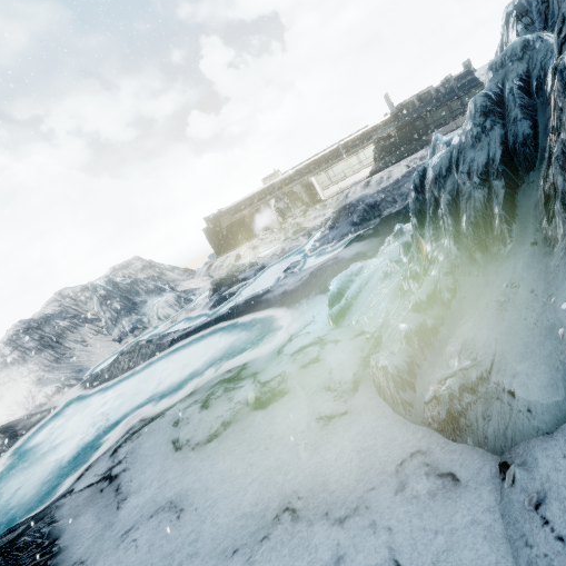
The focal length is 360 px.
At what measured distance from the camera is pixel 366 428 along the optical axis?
6.07m

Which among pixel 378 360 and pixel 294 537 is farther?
pixel 378 360

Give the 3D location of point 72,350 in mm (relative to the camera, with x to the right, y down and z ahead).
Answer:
(-15289, 4822, 27209)

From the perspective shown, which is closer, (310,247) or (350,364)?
(350,364)

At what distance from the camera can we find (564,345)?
3.74m

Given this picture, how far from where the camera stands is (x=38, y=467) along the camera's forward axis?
14157 mm

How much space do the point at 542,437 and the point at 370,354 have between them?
3.83 meters

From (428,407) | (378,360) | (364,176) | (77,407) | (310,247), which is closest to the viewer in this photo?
(428,407)

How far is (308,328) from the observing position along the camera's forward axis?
11.1 m

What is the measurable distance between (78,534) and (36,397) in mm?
17287

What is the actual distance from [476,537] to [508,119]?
550 centimetres

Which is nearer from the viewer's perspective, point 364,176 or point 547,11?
point 547,11

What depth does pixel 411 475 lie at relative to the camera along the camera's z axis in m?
4.81

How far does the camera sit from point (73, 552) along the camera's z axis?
7469 mm

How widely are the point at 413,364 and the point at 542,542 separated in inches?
101

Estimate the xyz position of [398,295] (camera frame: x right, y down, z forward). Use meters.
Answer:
(2.73, 0.26, 8.30)

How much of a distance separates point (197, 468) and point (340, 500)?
3.70 m

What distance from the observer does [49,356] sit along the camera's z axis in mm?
25824

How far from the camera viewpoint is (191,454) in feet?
26.9

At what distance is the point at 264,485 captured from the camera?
6214 mm

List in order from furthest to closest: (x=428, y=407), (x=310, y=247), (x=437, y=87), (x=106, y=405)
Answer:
(x=437, y=87) → (x=310, y=247) → (x=106, y=405) → (x=428, y=407)

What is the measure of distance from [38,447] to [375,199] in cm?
2039

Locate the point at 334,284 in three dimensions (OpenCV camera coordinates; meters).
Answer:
(1.69, 0.00, 11.58)
